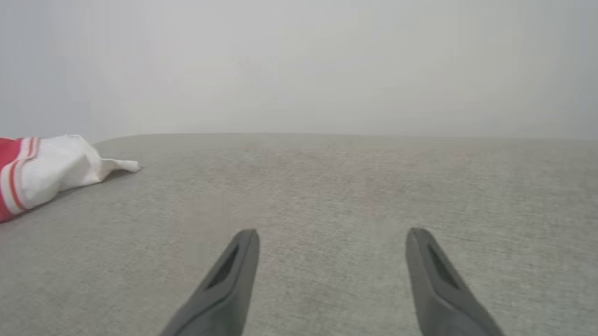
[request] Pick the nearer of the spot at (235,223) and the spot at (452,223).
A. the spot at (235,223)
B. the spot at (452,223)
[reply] B.
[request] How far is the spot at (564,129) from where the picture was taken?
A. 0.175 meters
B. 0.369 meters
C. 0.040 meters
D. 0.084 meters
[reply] B.
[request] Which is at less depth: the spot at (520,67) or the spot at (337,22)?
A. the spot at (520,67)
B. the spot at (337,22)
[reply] A.
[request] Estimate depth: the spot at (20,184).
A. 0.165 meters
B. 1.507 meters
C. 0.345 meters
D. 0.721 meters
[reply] C.
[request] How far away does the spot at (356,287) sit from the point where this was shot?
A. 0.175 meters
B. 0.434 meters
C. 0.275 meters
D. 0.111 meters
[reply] A.
